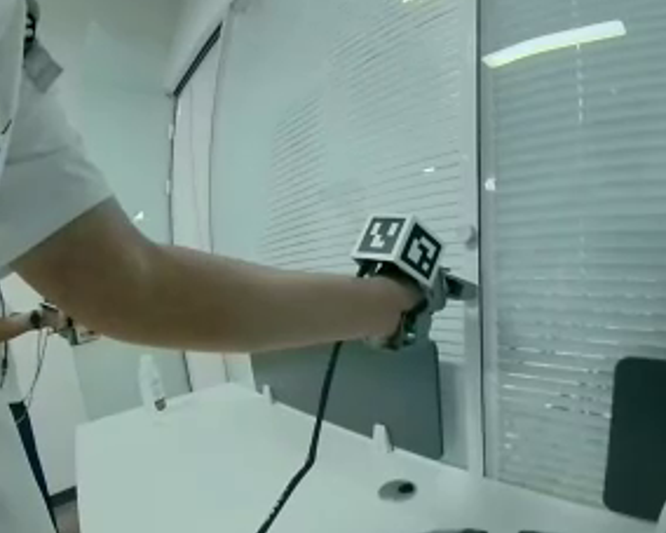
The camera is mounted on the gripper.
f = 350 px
the spot at (481, 365) depth from viewpoint: 52.7 centimeters
the spot at (432, 104) depth from viewpoint: 64.1 centimeters
the spot at (221, 520) depth from viewpoint: 53.7 centimeters
the spot at (411, 289) depth from viewpoint: 42.4 centimeters
the spot at (617, 55) depth from viewpoint: 37.4 centimeters
